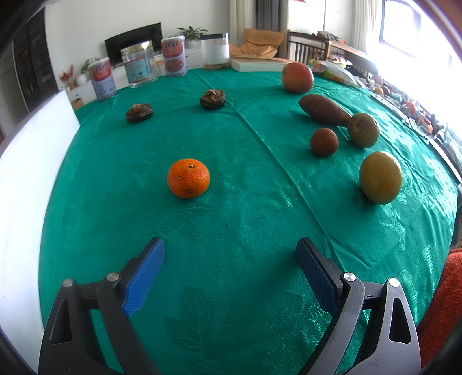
[request] For a loop over y counting down from height-1 in top-left-origin pixel coordinates, which is reached first, the brown sweet potato or the orange located at 188,177?
[reply] the orange
[request] If the robot collected items in top-down order as shown in the photo, which of the orange located at 188,177 or the brown sweet potato would be collected earlier?
[reply] the brown sweet potato
[request] Cutting a taut straight cable from the camera to each object, which object, the orange located at 188,177 or the brown sweet potato, gets the longer cable?
[reply] the brown sweet potato
[request] Setting something down next to the brown sweet potato but not between the orange located at 188,177 and the brown sweet potato, which side of the brown sweet potato should it go, left or right?
[reply] right
[request] After exchanging the positions of the orange located at 188,177 and the brown sweet potato, would the camera see the brown sweet potato as the nearer of the two?
[reply] yes
[request] Is a rightward sweep from the image centre the one that risks meeting the brown sweet potato?
[reply] yes
